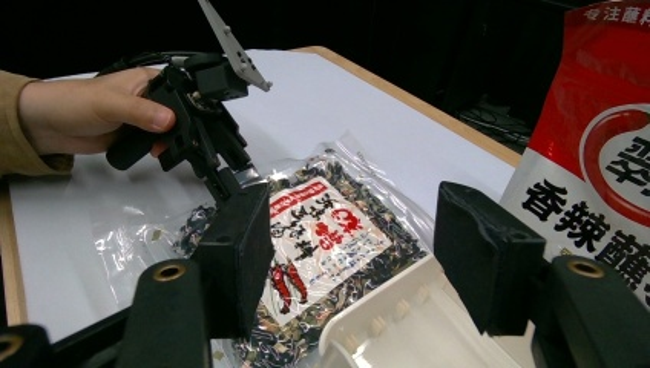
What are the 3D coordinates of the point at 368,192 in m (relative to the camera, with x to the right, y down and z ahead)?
(0.048, 0.007, 0.360)

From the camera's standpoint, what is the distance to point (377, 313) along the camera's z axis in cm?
22.9

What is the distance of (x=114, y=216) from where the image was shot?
1.015ft

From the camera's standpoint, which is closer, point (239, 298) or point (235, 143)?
point (239, 298)

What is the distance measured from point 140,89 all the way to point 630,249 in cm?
36.7

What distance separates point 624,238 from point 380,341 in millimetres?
165

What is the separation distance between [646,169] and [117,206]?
0.402 meters

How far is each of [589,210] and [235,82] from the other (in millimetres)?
274

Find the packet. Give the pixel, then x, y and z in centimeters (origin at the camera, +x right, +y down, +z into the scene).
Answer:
[322, 236], at (-0.1, 4.6, 29.6)

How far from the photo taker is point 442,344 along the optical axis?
0.797 feet

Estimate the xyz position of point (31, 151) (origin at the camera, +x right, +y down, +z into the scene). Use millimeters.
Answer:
(-252, -30, 285)

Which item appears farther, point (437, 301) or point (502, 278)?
point (437, 301)

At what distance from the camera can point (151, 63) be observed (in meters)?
0.305

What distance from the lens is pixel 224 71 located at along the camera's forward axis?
26.6 cm

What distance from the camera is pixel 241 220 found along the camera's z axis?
7.9 centimetres

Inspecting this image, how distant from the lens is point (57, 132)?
282mm

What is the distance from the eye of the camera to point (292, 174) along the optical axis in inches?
14.47

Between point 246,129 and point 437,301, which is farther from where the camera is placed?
point 246,129
